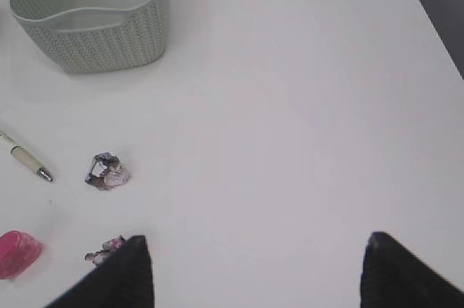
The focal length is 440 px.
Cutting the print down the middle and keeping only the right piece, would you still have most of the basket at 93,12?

No

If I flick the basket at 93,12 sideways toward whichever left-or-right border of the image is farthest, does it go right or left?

Right

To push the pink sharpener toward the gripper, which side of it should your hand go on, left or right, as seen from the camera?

Left

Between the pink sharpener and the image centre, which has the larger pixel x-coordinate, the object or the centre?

The centre

